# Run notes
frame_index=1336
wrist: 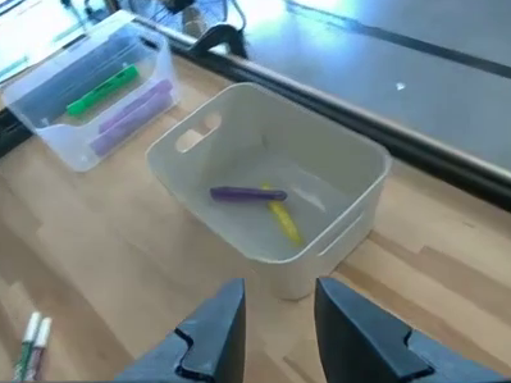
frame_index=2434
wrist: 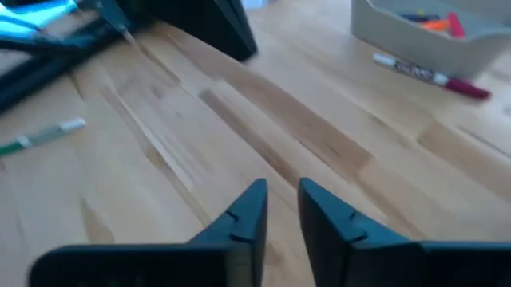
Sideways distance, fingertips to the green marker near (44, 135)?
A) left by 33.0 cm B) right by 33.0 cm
A)
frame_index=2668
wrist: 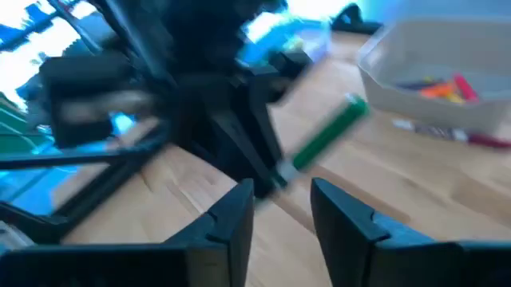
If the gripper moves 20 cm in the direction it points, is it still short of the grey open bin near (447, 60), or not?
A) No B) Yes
B)
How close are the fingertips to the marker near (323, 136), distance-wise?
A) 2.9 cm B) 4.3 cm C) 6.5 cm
A)
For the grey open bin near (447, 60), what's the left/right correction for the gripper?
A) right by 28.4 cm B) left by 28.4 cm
A)
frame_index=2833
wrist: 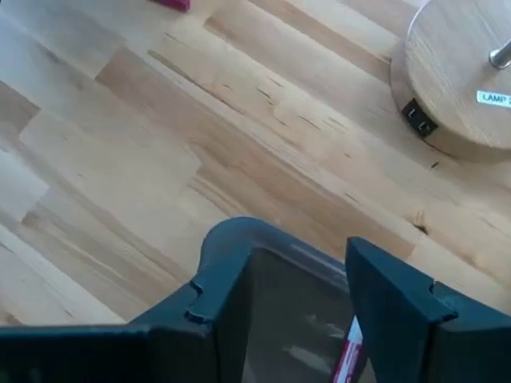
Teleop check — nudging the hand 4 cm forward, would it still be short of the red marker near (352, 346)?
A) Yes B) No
A)
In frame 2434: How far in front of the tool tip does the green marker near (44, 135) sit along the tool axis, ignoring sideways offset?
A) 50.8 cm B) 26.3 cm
B)
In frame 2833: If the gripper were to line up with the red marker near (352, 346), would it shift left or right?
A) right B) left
A)
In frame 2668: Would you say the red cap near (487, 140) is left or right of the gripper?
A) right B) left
A)
